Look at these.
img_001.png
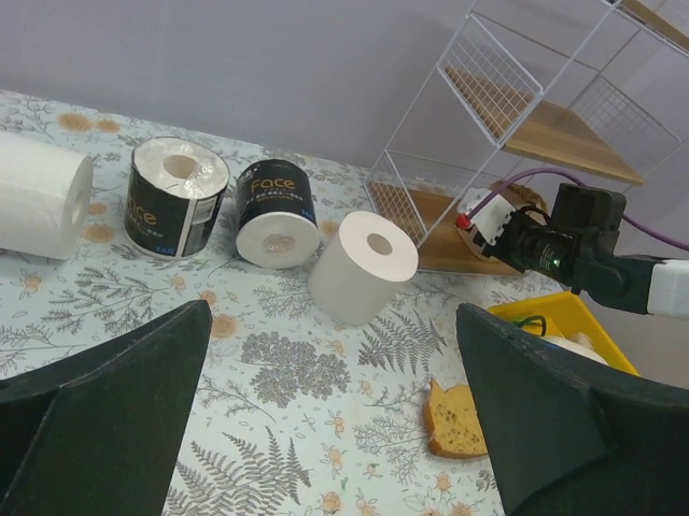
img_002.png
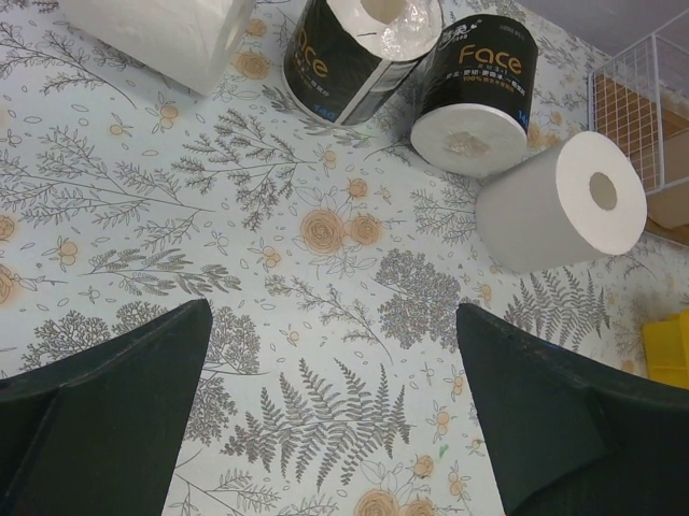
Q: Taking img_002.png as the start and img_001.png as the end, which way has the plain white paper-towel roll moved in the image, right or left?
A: Left
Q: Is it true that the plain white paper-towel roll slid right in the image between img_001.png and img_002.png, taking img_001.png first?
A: Yes
